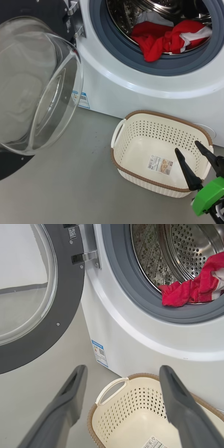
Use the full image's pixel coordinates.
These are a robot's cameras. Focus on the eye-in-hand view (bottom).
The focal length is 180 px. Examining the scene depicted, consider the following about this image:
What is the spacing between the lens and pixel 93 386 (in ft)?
2.042

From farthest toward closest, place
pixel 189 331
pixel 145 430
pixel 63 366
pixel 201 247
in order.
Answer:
pixel 63 366, pixel 201 247, pixel 145 430, pixel 189 331

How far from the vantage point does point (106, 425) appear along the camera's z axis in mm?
454

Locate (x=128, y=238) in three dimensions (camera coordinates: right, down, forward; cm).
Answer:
(3.8, -22.8, 42.4)

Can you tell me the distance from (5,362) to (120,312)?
30.1cm

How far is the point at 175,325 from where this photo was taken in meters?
0.380

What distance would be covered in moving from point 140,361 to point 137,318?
0.407 ft

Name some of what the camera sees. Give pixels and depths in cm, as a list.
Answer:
- drum [188, 245]: 57.6 cm

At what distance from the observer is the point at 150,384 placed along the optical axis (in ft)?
1.575

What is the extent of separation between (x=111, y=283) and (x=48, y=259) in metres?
0.152

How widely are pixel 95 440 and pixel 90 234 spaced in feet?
1.458

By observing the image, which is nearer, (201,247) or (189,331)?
(189,331)

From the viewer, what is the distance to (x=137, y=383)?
1.594ft

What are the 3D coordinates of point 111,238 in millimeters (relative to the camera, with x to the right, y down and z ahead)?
(-1, -209, 391)

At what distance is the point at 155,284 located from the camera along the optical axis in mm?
479

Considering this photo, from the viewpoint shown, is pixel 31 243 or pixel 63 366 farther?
pixel 63 366

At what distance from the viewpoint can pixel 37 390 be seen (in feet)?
2.091

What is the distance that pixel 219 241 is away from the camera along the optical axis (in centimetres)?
54.6
